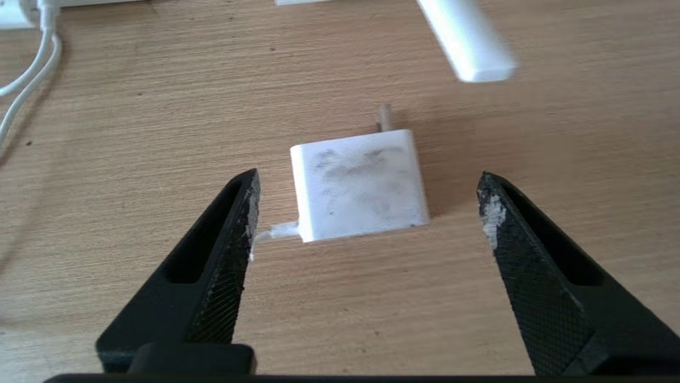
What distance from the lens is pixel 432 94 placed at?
0.712ft

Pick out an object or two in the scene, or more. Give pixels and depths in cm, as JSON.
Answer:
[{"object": "adapter", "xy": [360, 186], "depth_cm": 16.0}, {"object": "table", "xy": [133, 133], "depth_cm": 20.5}]

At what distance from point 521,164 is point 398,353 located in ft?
0.441

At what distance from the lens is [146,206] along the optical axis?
0.197 meters

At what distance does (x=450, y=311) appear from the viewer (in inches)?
7.53

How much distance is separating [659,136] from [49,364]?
0.384 m

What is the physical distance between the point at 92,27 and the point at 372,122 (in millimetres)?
186

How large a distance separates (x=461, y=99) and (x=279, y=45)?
121 mm

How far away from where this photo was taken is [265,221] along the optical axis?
195 mm

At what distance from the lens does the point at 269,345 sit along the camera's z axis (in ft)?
0.601

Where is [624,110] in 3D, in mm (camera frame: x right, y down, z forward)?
(184, -56, 221)

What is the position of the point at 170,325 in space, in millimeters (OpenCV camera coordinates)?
(-33, 25, 65)

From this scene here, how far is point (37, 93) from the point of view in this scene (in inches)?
8.20

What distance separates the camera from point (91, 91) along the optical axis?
0.209 m

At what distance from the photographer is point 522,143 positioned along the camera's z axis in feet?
0.701
